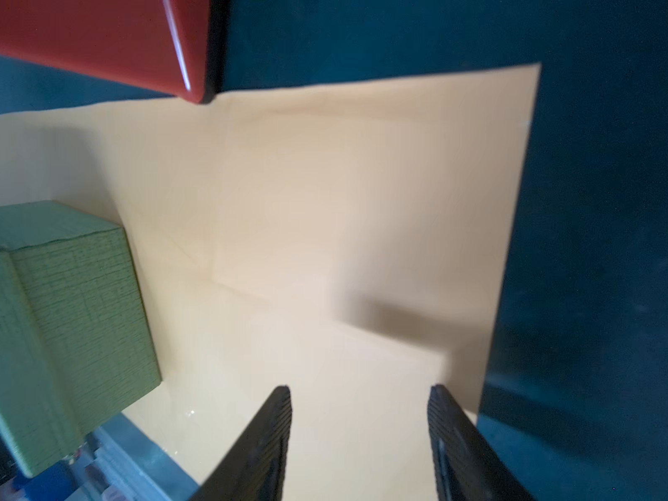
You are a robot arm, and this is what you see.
The distance from the camera to the spot at (x=305, y=228) comes out to 113 mm.
Taking depth into account, the spot at (x=245, y=211) and the spot at (x=305, y=228) are 33 mm apart.
Measured from the camera, the spot at (x=525, y=349) is 81 mm away.
The estimated depth of the spot at (x=343, y=61) from the camera is 88 mm.
The spot at (x=541, y=480) and the spot at (x=183, y=158) differ in depth, and the closer of them is the spot at (x=541, y=480).
In this image, the depth of the spot at (x=245, y=211) is roughly 128 mm.
